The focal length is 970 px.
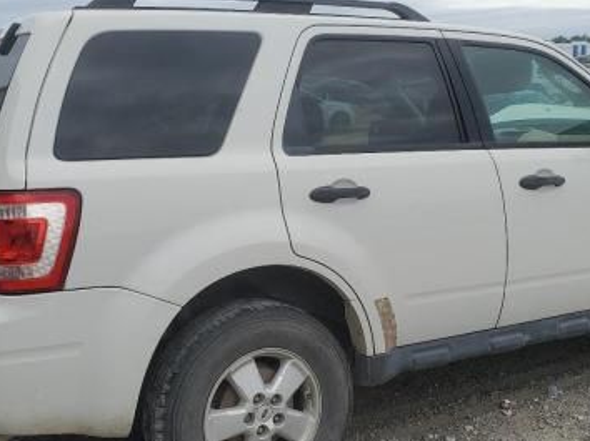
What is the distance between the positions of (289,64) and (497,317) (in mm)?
1464

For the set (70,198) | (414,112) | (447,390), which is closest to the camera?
(70,198)

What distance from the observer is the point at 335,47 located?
3917 millimetres

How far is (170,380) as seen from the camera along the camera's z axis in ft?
11.1

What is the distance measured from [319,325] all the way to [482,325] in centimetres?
88

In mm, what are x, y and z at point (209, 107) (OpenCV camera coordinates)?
(-314, -414, 3565)

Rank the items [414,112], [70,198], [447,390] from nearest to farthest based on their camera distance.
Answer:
[70,198]
[414,112]
[447,390]

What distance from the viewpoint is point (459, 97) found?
4.20 m

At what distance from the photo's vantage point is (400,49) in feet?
13.5

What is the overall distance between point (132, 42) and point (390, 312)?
1449 millimetres

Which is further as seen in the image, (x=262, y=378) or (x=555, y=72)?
(x=555, y=72)

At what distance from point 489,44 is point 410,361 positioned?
59.5 inches

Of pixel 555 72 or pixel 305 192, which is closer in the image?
pixel 305 192

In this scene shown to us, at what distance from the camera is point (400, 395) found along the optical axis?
4.97 meters

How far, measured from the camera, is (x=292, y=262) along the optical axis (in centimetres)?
358

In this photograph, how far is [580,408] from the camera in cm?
471

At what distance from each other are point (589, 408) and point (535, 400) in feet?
0.87

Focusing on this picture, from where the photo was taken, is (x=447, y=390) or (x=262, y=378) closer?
(x=262, y=378)

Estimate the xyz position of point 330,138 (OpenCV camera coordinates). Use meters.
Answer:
(0.14, -0.32, 3.80)

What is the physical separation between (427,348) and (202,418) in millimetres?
1106

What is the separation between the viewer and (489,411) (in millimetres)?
4689

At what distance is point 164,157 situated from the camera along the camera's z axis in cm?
341

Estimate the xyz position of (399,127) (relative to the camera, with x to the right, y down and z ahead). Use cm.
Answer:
(43, -38, 400)
